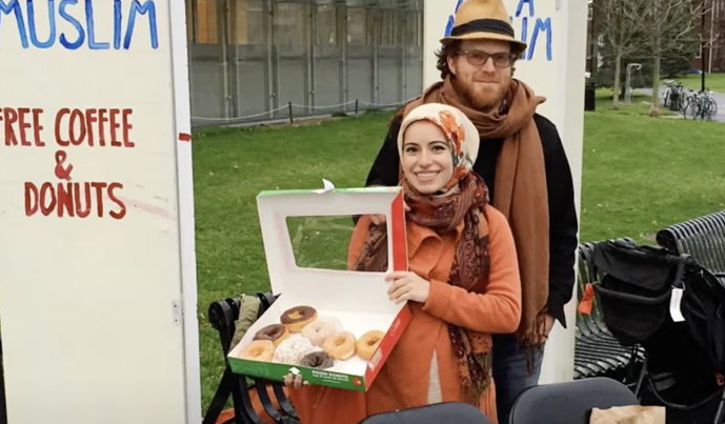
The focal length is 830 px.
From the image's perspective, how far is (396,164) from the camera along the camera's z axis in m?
2.77

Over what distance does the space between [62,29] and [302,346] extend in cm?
127

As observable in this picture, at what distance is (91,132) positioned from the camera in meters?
2.70

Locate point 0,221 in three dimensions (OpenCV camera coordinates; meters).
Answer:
(-1.19, 0.03, 2.77)

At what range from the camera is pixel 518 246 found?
9.17ft

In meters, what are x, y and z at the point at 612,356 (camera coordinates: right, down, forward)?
(1.49, 0.86, 4.91)

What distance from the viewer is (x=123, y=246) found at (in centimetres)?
276

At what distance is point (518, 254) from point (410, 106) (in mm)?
616

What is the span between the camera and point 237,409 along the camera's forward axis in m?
3.74

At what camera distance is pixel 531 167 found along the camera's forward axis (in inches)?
107

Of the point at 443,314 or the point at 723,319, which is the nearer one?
the point at 443,314

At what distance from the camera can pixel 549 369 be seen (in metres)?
3.48

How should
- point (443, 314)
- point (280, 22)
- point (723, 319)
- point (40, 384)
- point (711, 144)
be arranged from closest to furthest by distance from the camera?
point (443, 314)
point (40, 384)
point (723, 319)
point (711, 144)
point (280, 22)

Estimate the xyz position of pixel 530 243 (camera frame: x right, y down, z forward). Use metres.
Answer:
(0.56, 0.11, 2.77)

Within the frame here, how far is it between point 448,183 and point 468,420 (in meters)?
0.69

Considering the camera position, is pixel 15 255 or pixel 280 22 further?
pixel 280 22

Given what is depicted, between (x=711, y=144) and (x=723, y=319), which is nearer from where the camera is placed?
(x=723, y=319)

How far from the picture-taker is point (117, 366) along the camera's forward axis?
2.84m

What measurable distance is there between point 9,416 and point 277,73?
2082 centimetres

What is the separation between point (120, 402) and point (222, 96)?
63.6 ft

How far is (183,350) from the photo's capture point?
9.23 ft

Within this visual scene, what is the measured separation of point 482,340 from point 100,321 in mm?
1283

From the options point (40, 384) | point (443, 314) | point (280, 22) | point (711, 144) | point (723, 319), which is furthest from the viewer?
point (280, 22)
